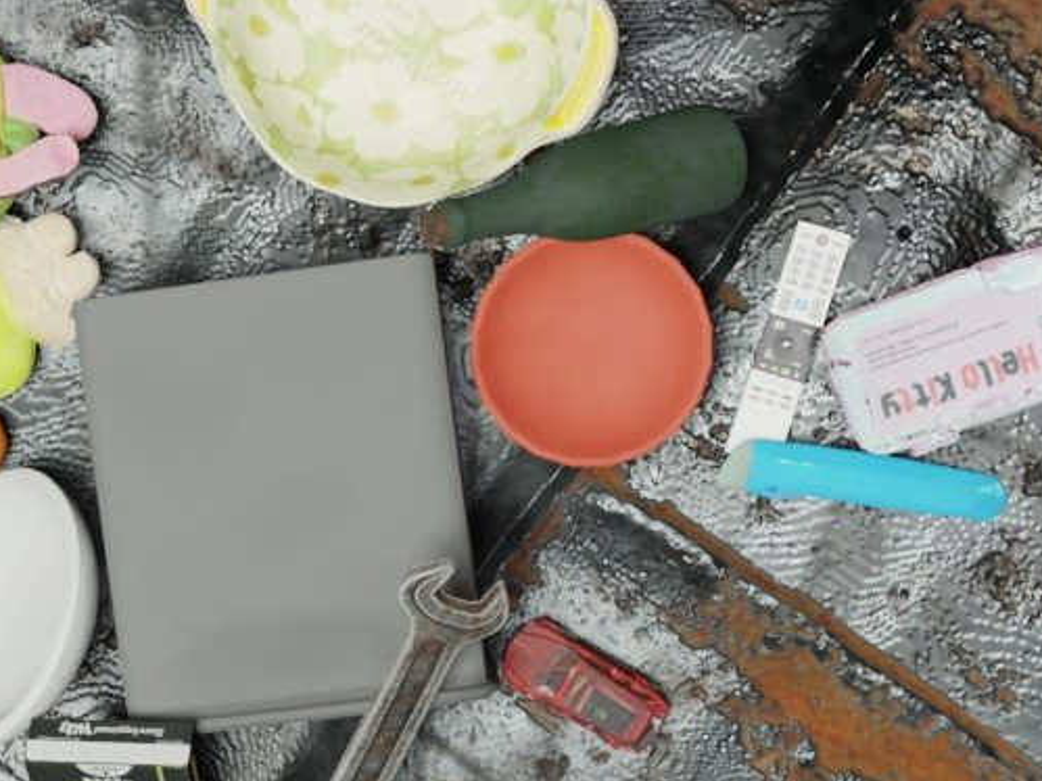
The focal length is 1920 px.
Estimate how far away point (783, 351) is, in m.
0.984
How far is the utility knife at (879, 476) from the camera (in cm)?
98.5
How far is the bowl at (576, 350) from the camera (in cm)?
98.7
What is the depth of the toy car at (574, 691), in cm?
100.3
